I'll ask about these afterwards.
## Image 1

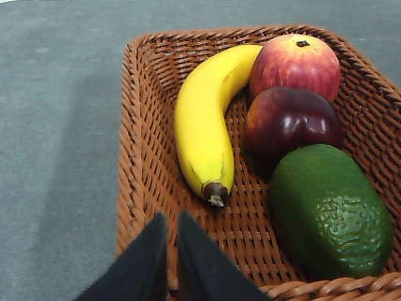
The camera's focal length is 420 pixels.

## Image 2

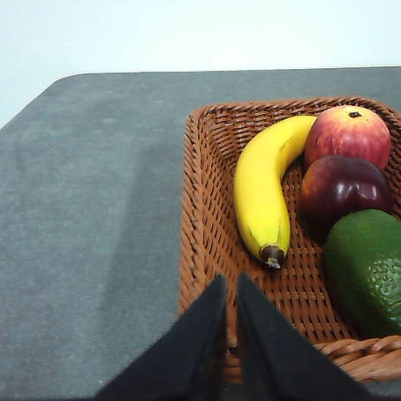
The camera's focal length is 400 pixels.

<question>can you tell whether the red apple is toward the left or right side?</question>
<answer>right</answer>
